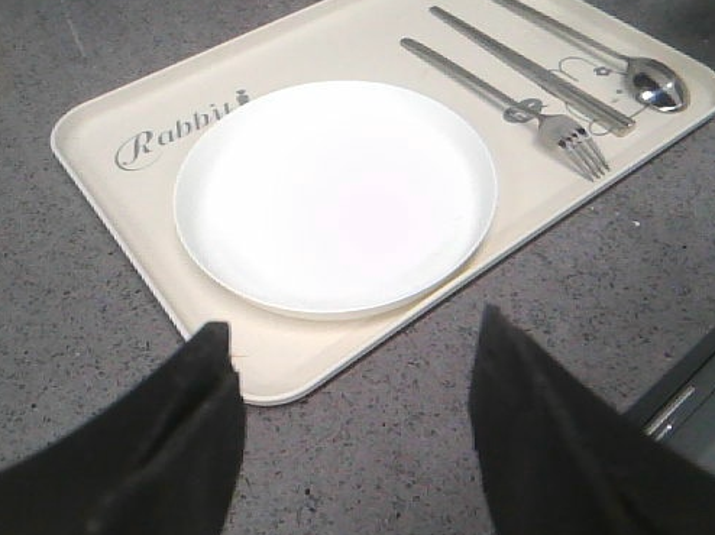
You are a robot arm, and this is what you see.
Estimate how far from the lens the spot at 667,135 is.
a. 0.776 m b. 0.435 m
b
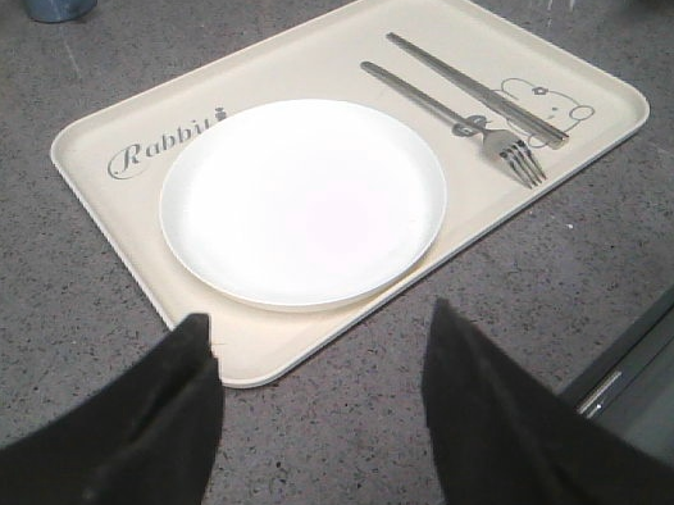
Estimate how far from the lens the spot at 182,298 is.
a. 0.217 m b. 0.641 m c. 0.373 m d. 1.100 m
c
